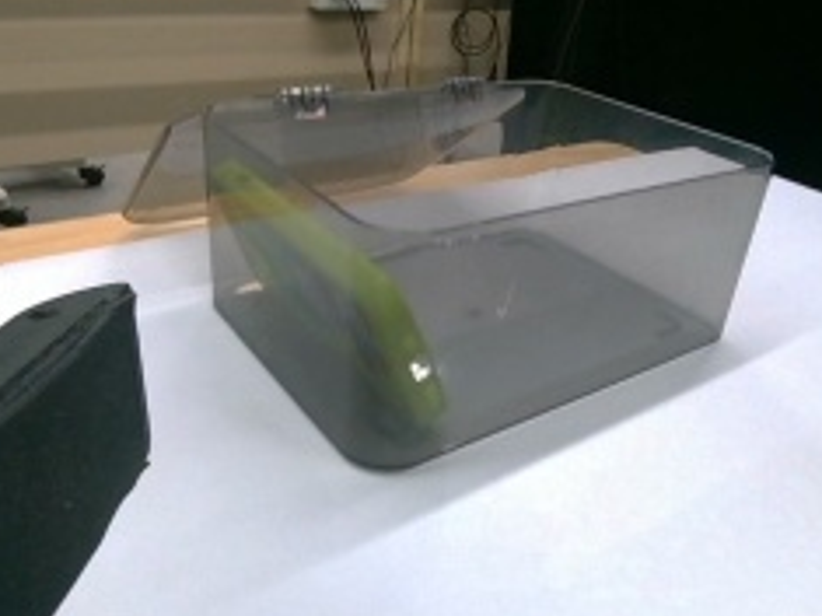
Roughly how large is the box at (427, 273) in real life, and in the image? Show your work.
Real size ≈ 25.2 cm
Opposite edges: (215, 284), (742, 259)
Size in the image = sqrt((742 - 215)^2 + (284 - 259)^2) = 528 px
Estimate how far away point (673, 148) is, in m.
0.406
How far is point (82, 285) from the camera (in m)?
0.388
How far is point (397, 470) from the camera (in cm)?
28.4
